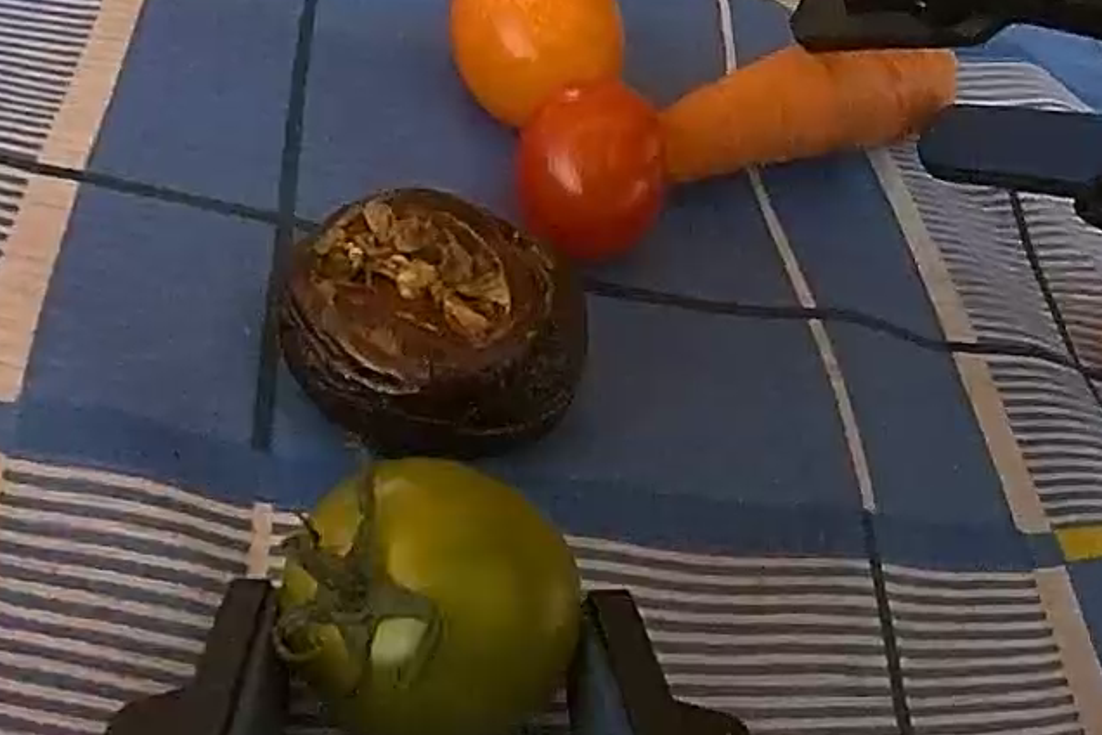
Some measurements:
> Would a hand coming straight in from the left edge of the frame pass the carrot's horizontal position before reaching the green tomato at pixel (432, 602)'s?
No.
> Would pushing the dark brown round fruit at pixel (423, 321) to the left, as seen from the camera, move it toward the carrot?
No.
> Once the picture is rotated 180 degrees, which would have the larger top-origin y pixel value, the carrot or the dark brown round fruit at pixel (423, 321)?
The carrot.
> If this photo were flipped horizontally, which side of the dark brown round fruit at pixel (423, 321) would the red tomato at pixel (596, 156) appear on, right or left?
Left.
